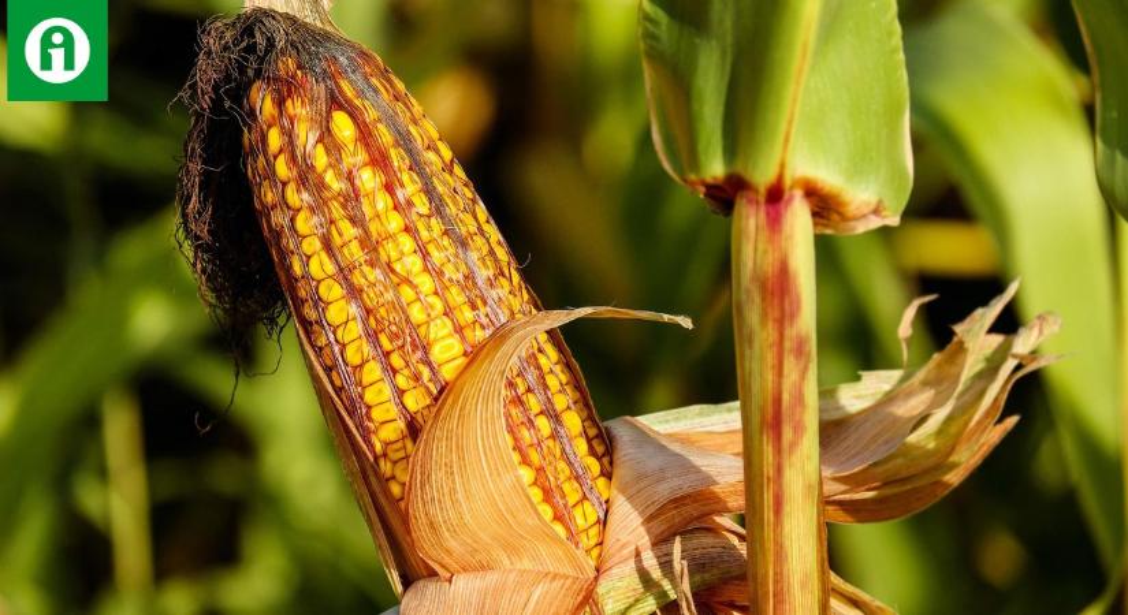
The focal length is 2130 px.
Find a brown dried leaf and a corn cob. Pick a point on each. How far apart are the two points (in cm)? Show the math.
Brown dried leaf: at (896, 420), depth: about 62.4 cm
Corn cob: at (408, 280), depth: about 58.4 cm
Gap across the image: about 14.6 cm
Depth gap = 62.4 - 58.4 = 4.0 cm
Total distance = sqrt(gap across the image^2 + depth gap^2) = sqrt(14.6^2 + 4.0^2) = 15.1 cm
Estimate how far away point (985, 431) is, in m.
0.62
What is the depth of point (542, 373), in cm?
60.2
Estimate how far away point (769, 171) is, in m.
0.53
